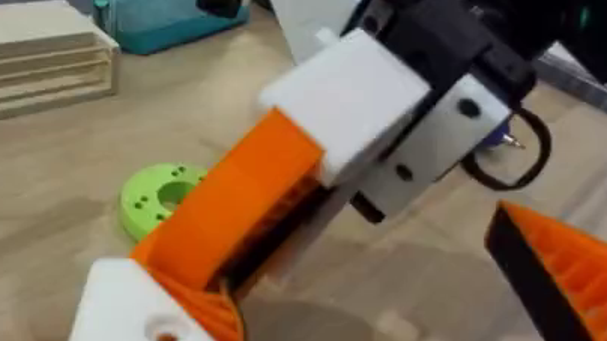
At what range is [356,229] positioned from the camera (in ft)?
1.485

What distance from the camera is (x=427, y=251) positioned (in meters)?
0.455

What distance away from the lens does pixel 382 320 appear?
380mm

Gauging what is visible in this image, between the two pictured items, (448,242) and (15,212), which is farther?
(448,242)

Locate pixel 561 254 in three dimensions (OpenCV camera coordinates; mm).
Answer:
(66, 22, 150)

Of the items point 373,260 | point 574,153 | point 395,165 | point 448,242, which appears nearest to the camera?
point 395,165

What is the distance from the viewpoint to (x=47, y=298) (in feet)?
1.040

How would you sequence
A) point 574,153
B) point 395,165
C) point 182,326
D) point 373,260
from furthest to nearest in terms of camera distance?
point 574,153
point 373,260
point 395,165
point 182,326

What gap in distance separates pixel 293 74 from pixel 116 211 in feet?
0.898

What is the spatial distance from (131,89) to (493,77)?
1.405ft

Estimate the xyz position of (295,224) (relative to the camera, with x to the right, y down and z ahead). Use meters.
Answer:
(-0.003, 0.017, 0.170)

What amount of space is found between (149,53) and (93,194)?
0.256m

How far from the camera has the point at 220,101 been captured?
56.4 centimetres

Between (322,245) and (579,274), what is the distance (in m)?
0.289

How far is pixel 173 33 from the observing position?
0.627m

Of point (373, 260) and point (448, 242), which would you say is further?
point (448, 242)

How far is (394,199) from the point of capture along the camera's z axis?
8.55 inches

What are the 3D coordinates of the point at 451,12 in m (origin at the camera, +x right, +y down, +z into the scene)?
(0.047, -0.051, 0.187)

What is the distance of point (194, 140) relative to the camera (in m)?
0.496

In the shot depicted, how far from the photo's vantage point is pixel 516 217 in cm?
16.8

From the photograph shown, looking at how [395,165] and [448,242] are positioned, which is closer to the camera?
[395,165]

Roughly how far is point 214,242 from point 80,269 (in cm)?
23.5

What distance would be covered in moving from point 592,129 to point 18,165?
68.0 centimetres
